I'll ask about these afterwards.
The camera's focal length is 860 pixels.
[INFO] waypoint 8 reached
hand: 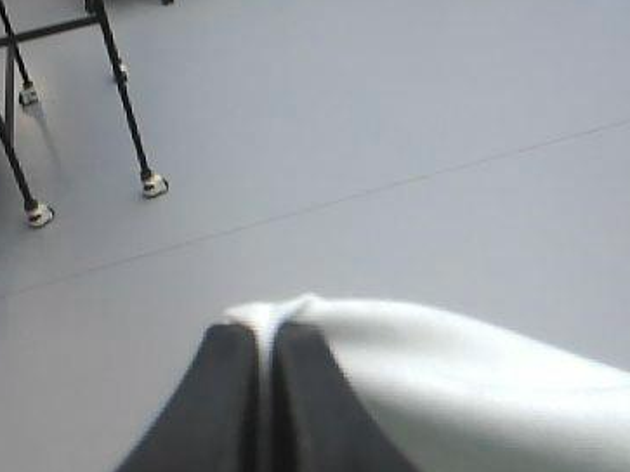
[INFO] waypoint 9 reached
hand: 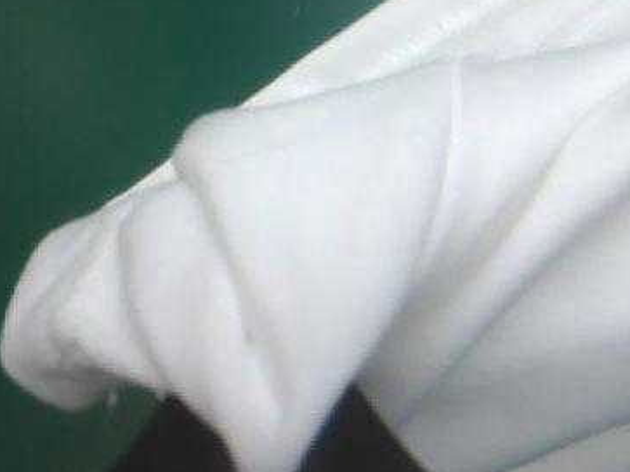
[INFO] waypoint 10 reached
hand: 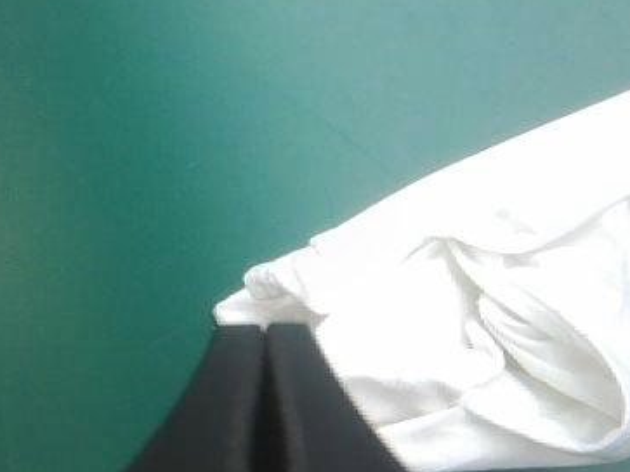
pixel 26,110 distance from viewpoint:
0.48m.
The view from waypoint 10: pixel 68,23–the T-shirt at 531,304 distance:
0.32m.
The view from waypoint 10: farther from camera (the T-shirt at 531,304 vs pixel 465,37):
Pixel 465,37.
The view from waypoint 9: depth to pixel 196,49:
0.23m.
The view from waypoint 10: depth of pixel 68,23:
0.50m.
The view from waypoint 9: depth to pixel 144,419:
0.23m.
